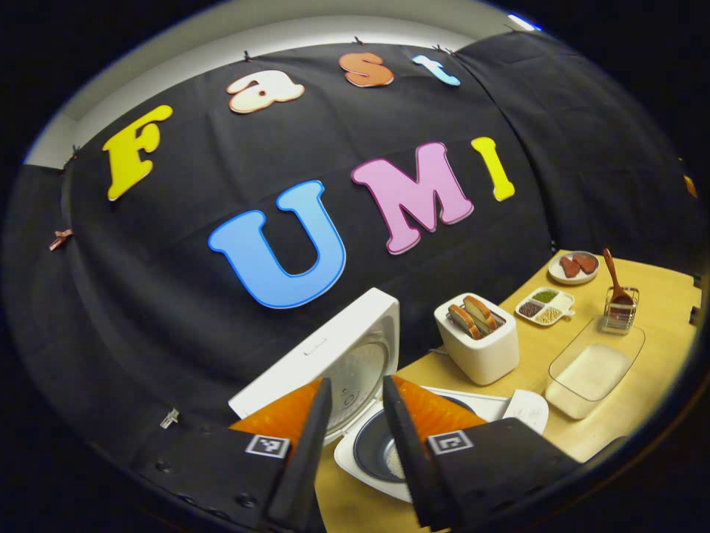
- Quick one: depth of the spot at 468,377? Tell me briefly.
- Roughly 18.7in.
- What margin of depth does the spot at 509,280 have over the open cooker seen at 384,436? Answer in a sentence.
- It's 17.9in farther away.
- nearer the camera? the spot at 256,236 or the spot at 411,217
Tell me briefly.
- The spot at 256,236.
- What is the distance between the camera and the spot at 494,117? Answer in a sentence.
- I'd say 28.1in.
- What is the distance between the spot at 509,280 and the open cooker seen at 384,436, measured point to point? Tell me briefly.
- approx 30.0in
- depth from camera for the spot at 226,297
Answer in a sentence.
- It's about 20.9in away.
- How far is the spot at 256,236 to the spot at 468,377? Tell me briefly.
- 25.8in
